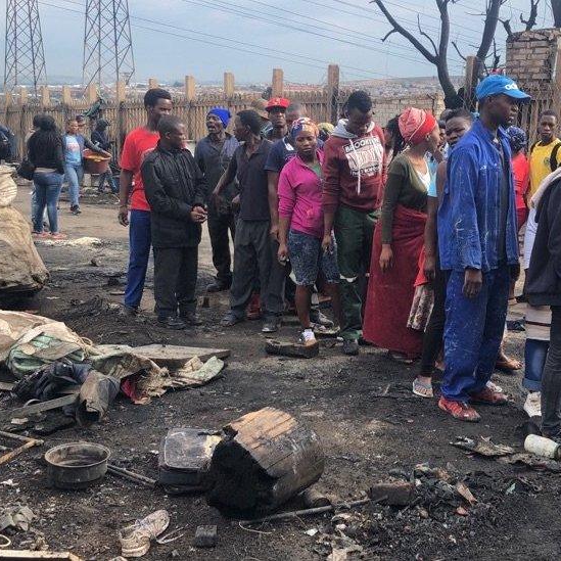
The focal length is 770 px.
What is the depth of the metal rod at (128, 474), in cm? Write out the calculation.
Endpoints: (107, 467), (156, 485)
Actual span ≈ 27.1 cm
Apparent span = √((156 - 107)² + (485 - 467)²) = 52 px
Depth = focal length · actual span / apparent span = 770 · 27.1 / 52 = 401.3 cm
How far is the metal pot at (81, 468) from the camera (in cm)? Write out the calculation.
Endpoints: (42, 458), (110, 458)
Actual span ≈ 34.1 cm
Apparent span = 110 - 42 = 68 px
Depth = focal length · actual span / apparent span = 770 · 34.1 / 68 = 386.1 cm
